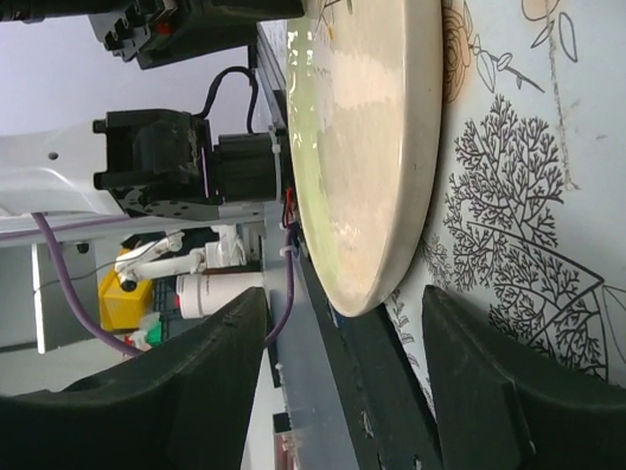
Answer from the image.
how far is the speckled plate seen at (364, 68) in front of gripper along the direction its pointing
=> 90 millimeters.
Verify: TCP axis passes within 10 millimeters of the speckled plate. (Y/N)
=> N.
